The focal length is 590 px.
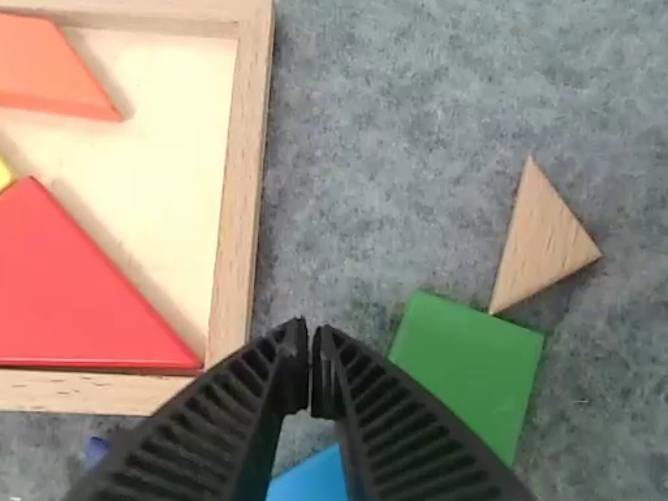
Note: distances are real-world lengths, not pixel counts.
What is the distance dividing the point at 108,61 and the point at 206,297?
0.079 m

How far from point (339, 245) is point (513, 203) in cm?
5.2

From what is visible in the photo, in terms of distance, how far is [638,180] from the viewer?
0.170 m

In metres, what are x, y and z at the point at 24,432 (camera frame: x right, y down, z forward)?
(-0.077, 0.045, 0.149)

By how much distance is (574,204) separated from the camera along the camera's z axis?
0.169 meters

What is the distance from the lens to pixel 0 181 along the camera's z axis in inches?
6.12

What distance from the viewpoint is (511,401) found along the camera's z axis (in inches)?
5.70

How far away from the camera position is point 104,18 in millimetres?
176

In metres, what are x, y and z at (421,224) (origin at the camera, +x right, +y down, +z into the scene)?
(0.025, -0.007, 0.167)

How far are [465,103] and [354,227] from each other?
52mm

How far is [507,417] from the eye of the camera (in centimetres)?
14.4

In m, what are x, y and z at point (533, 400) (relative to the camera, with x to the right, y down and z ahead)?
(0.051, 0.038, 0.153)

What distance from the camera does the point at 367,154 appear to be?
17.3 centimetres

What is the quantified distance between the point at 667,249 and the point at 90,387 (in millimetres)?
156

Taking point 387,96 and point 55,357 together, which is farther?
point 387,96

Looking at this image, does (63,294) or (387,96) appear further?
(387,96)

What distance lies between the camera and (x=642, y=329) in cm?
15.8

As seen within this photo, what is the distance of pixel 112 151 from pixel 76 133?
0.012 metres

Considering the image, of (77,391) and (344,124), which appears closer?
(77,391)

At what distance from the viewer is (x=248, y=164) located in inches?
6.38
